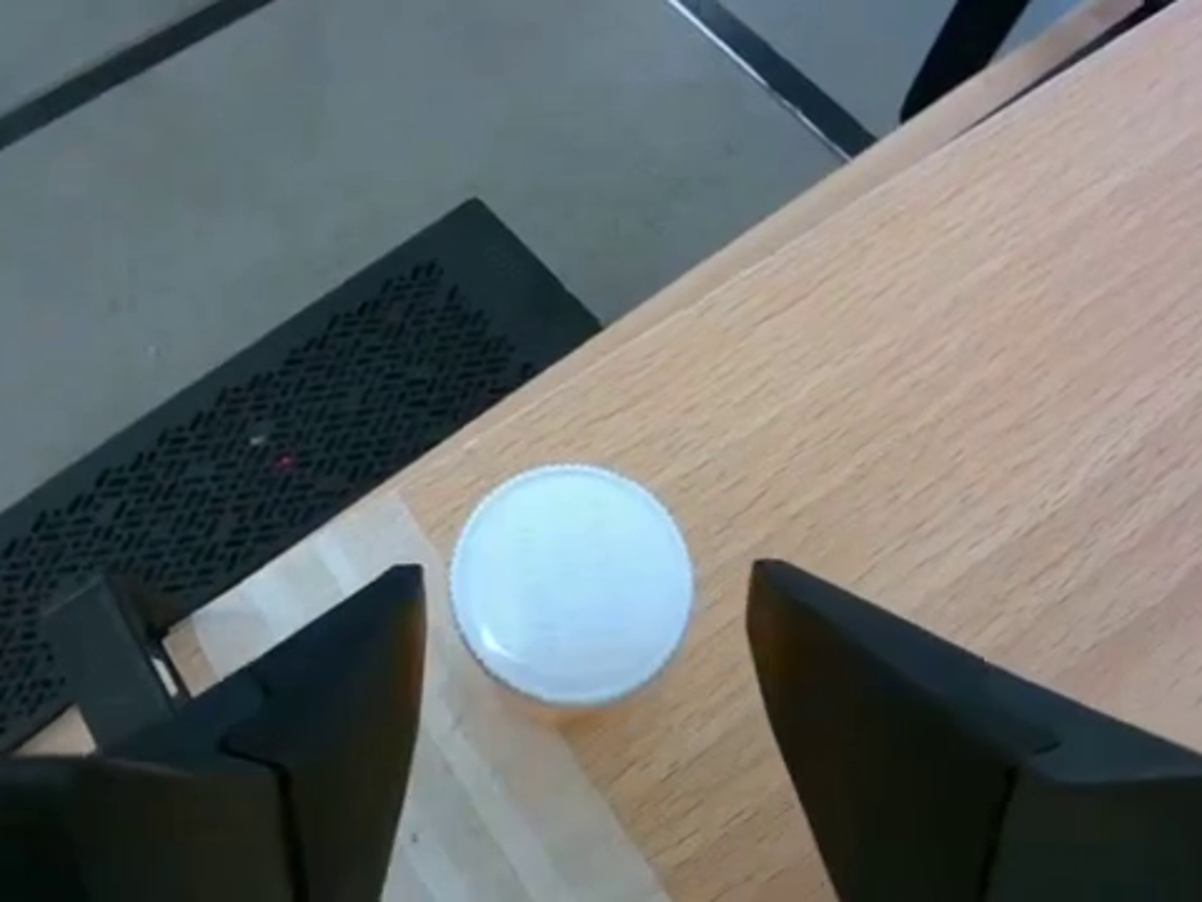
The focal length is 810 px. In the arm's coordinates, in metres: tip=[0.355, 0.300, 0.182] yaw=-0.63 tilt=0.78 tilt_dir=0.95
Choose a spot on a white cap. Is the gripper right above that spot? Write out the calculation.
White cap: pixel (572, 567)
Going straight down, the gripper lands at: (586, 600)
Offset right in the picture ≈ -0.002 m
Offset up in the picture ≈ -0.002 m
Picture right, in the arm's axes = (cos(yaw), sin(yaw)) = (cos(-0.63), sin(-0.63)) = (0.808, -0.589)
Picture up, in the arm's axes = (-sin(yaw), cos(yaw)) = (0.589, 0.808)
Move = offset right × picture right + offset up × picture up = -0.002 × (0.808, -0.589) + (-0.002) × (0.589, 0.808) = (-0.003, 0.000) m
Goal = tip + move = (0.355, 0.300) + (-0.003, 0.000) = (0.352, 0.300) m
Distance to move = √((-0.003)² + 0.000²) = 0.003 m
Lined up (within 0.02 m)? 0.003 < 0.02, so yes
